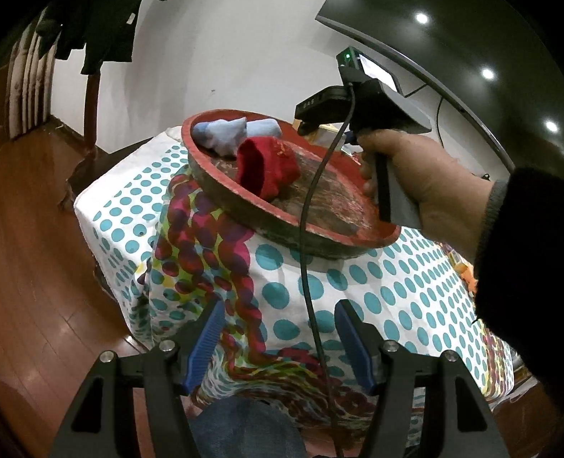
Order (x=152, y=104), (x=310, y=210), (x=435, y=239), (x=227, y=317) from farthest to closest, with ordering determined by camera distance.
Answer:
(x=152, y=104) > (x=310, y=210) > (x=227, y=317) > (x=435, y=239)

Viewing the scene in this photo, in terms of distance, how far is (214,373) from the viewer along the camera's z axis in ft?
0.96

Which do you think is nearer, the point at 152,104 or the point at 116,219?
the point at 116,219

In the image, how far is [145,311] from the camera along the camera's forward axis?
312 mm

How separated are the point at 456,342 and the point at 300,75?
2.259ft

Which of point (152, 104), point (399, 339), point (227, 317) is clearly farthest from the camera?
point (152, 104)

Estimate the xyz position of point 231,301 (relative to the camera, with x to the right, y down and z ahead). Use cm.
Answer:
(-5.3, 7.6, 22.0)

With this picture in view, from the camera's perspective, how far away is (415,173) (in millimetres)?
138

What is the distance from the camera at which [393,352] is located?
0.213ft

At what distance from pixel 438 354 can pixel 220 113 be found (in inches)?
18.06

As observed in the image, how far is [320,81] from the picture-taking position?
19.68 inches

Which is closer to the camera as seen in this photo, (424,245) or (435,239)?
(435,239)

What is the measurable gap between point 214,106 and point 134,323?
0.67m

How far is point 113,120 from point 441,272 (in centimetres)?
140.4

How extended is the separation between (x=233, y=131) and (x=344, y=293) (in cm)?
22.0

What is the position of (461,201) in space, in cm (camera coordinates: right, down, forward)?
(12.4, -2.1, 11.4)

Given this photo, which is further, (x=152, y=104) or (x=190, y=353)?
(x=152, y=104)

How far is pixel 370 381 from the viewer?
0.06 meters

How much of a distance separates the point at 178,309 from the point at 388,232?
306 millimetres

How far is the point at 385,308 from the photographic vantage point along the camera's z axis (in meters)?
0.20

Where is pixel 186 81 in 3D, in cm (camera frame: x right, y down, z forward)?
(-33.1, -53.0, 59.8)

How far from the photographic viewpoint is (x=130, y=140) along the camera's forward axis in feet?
2.67

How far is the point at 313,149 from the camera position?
16.95 inches
